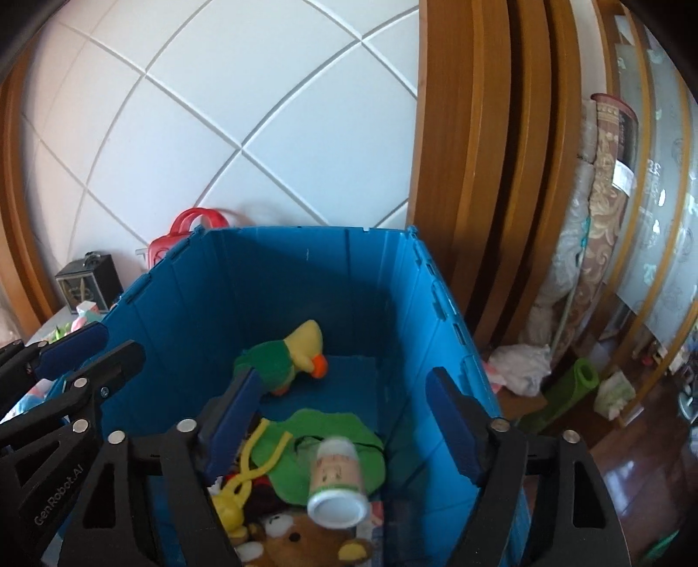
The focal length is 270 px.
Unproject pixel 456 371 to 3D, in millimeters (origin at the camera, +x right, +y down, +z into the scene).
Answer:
(93, 61, 204)

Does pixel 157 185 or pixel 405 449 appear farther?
pixel 157 185

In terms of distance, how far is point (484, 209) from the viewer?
547 mm

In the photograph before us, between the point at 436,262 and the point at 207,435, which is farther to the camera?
the point at 436,262

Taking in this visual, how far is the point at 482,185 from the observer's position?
0.513m

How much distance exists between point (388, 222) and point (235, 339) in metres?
0.491

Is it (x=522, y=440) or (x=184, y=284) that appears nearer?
(x=522, y=440)

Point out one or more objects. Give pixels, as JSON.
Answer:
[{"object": "green plush", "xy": [323, 436]}]

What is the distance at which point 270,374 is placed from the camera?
43.8cm

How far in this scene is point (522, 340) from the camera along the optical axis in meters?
0.813

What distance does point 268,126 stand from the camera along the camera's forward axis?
53.6 cm

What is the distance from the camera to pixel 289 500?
0.891 feet

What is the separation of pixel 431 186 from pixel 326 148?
26.7 centimetres

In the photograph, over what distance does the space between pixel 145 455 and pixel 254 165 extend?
674mm

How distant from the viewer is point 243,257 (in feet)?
1.551

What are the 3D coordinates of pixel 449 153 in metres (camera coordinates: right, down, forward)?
(0.234, -0.323, 0.507)

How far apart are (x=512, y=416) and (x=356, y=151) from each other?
0.849 meters

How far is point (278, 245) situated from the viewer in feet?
1.509
